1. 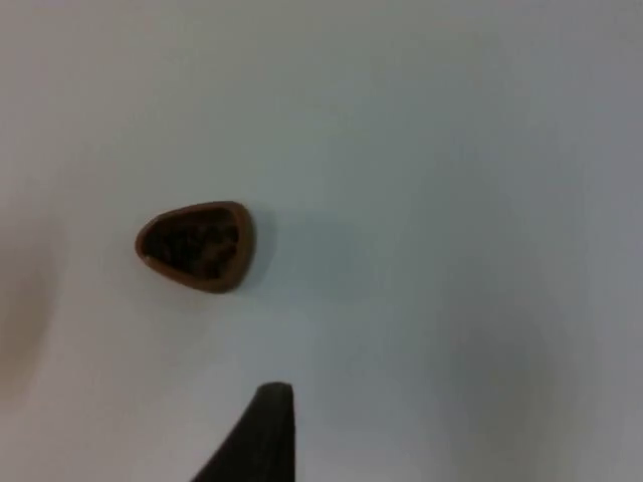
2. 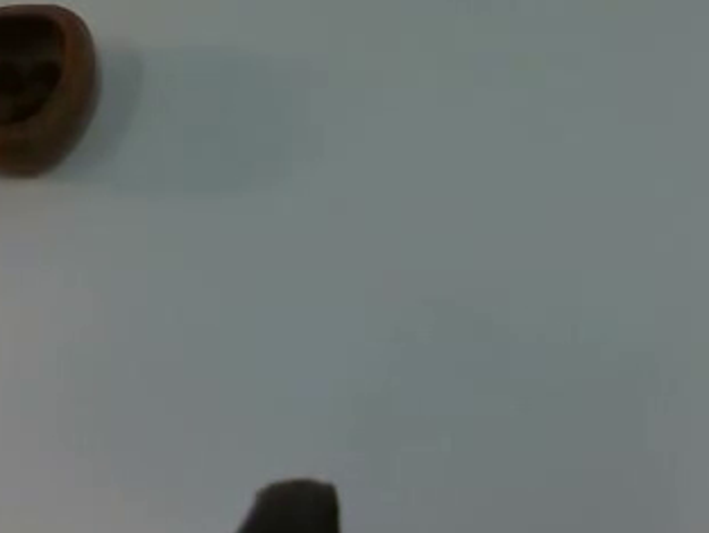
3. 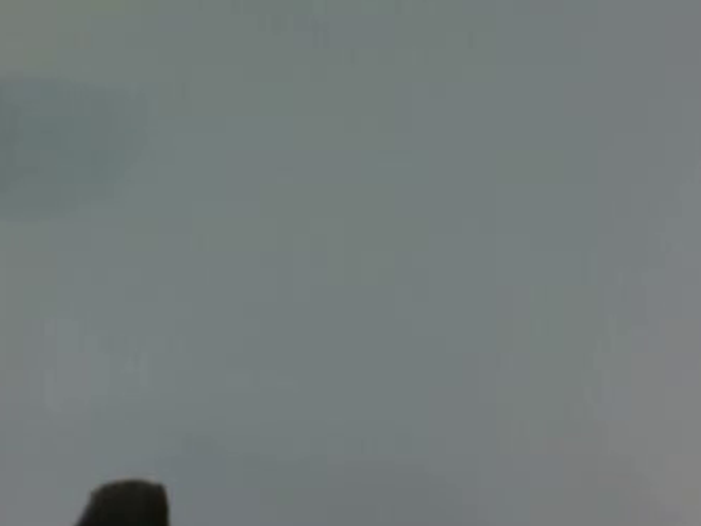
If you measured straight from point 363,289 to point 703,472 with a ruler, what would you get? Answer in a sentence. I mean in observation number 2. Taking depth into account, point 363,289 and point 703,472 are 12.9 cm apart.
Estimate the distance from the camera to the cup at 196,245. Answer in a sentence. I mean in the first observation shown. Measured from the camera, the cup at 196,245 is 50.3 cm away.
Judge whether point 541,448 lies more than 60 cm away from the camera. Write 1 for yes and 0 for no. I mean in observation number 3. 0
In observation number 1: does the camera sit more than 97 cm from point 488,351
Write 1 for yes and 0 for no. 0
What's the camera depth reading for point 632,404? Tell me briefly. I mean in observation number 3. In camera coordinates, point 632,404 has a depth of 45.8 cm.
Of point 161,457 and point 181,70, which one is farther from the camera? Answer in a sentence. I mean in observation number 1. Measured from the camera, the farther of point 181,70 and point 161,457 is point 181,70.
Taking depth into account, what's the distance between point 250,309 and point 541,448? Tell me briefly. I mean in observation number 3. The straight-line distance between point 250,309 and point 541,448 is 11.4 cm.
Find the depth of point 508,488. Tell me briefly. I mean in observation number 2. From the lens, point 508,488 is about 43.0 cm away.
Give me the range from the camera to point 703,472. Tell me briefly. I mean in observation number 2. Point 703,472 sits 42.9 cm from the camera.
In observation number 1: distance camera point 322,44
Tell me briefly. The distance from the camera to point 322,44 is 57.2 cm.
